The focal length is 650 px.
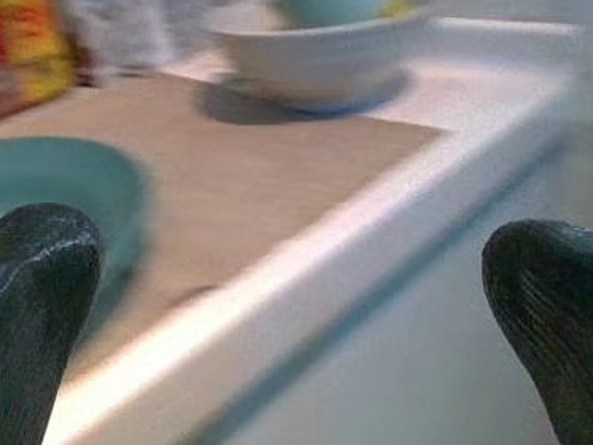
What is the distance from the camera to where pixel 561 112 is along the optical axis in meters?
0.424

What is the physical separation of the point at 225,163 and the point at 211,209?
0.053 m

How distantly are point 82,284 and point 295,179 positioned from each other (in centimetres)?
25.9

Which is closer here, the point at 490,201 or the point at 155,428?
the point at 155,428

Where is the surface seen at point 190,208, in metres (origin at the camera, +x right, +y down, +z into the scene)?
(-0.054, -0.007, 0.328)

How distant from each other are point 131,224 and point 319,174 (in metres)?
0.120

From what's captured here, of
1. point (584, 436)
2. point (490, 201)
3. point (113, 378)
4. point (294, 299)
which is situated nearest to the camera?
point (584, 436)

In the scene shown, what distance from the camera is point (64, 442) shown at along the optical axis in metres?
0.204

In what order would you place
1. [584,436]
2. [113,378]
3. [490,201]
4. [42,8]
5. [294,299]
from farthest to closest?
[42,8]
[490,201]
[294,299]
[113,378]
[584,436]

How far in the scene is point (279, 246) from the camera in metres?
0.291

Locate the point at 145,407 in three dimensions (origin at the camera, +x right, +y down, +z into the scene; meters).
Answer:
(-0.052, 0.064, 0.227)

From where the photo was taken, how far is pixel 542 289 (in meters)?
0.089

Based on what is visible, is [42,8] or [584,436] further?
[42,8]

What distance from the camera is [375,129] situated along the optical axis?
38.8 centimetres

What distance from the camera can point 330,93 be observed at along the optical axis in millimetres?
395

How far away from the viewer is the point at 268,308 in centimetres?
26.2

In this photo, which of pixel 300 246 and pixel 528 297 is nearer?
pixel 528 297

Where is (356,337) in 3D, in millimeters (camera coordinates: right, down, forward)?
(28, 55, 325)

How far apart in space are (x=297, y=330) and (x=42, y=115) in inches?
12.09

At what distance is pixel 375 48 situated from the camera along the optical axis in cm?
37.5

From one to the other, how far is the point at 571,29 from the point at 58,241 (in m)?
0.401

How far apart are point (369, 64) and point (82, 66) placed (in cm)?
26.8

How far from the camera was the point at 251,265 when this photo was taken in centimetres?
28.0
